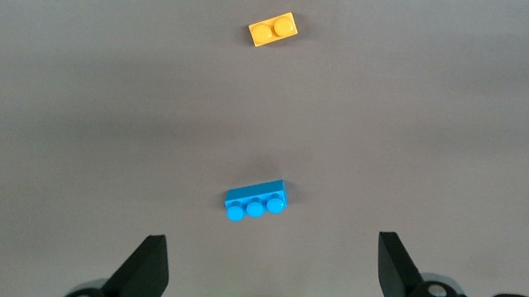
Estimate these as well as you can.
Q1. How much more forward travel do the fingers need to be level with the block at 252,199? Reply in plain English.
A1. The approach depth from the fingertips to the block at 252,199 is about 383 mm.

Q2. Compute the lateral displacement of the block at 252,199 from the center of the fingertips. Reply in plain English.
A2. The lateral move that lines the hand up with the block at 252,199 is 60 mm left.

